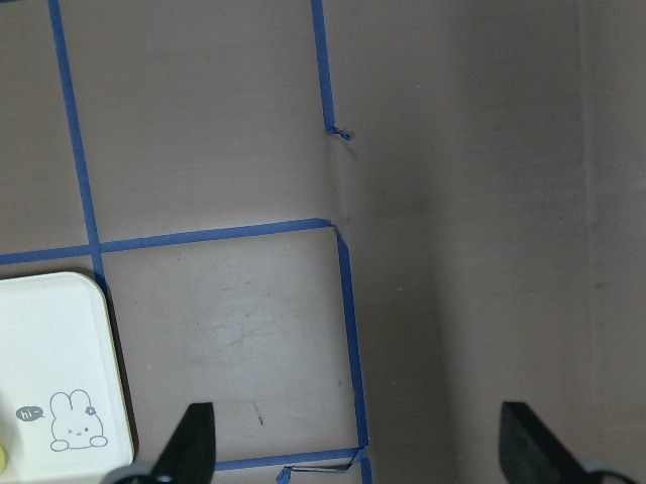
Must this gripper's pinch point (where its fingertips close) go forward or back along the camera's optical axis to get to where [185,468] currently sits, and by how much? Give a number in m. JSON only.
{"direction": "back", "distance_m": 0.046}

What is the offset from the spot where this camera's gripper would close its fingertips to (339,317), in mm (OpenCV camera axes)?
(1, 15, 303)

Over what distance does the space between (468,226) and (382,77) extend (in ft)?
0.54

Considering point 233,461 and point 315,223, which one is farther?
point 233,461

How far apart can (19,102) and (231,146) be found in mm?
203

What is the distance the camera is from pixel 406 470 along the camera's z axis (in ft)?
1.58

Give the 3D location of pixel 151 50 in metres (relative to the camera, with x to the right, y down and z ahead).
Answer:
(-0.160, -0.179, 0.432)

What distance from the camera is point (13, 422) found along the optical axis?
0.47m

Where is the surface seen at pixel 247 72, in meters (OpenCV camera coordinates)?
(-0.072, -0.160, 0.434)

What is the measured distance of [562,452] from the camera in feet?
0.38

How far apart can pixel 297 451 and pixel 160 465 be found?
40.4 centimetres

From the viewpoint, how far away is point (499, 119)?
0.44m

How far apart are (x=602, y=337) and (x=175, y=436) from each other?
46.6 cm

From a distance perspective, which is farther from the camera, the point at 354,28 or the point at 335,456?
the point at 335,456

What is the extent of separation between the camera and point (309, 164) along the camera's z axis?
445 mm

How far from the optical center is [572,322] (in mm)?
463

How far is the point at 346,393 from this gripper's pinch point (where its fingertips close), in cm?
32.6

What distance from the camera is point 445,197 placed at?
44.8cm

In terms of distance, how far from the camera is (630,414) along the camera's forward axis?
475mm

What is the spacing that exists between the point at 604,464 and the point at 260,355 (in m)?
0.37

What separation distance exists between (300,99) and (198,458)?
1.200 ft

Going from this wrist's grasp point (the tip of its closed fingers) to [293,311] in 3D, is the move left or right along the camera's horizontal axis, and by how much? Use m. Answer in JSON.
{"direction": "left", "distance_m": 0.044}

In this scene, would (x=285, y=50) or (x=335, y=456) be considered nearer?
(x=285, y=50)

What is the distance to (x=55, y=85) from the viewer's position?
1.431 ft

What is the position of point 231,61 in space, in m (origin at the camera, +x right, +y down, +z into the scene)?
(-0.087, -0.169, 0.433)
